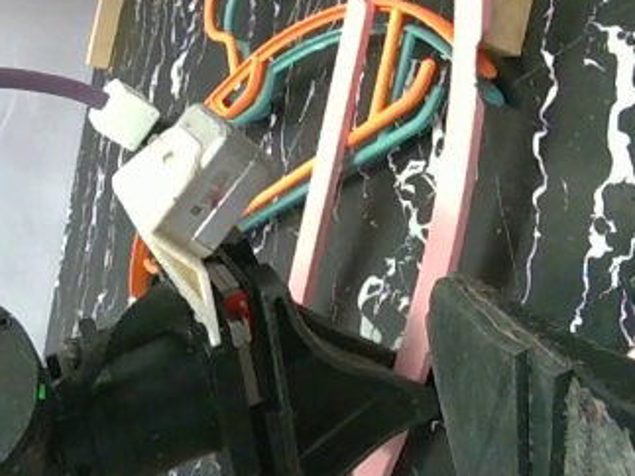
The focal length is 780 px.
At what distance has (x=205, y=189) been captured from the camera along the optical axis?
0.251 metres

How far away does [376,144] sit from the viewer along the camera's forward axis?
0.403 metres

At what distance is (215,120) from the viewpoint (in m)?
0.249

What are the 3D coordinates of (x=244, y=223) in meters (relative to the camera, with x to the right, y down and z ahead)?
(-0.048, -0.010, 0.509)

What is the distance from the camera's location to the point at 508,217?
33.7 cm

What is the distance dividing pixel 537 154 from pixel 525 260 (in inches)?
1.75

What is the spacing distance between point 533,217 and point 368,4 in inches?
5.66

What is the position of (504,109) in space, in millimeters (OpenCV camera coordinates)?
(82, -57, 348)

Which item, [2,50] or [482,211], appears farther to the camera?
[2,50]

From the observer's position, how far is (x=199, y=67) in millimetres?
628

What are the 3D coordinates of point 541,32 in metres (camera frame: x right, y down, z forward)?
(0.096, -0.088, 0.336)

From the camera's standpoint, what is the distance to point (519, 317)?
0.388 feet

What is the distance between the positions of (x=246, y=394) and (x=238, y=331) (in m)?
0.025

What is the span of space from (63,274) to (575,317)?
67.5 centimetres

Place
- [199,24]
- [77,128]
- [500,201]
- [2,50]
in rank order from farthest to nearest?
[77,128], [2,50], [199,24], [500,201]

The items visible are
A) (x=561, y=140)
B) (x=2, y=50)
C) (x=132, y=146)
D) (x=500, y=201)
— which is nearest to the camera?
(x=132, y=146)

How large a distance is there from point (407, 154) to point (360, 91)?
0.059 metres

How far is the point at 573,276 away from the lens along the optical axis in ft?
1.010

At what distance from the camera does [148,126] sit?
0.273m

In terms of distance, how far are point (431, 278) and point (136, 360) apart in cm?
13.3

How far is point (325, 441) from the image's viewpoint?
12.50 inches

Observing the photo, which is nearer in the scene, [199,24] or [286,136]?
[286,136]

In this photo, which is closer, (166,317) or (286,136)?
(166,317)
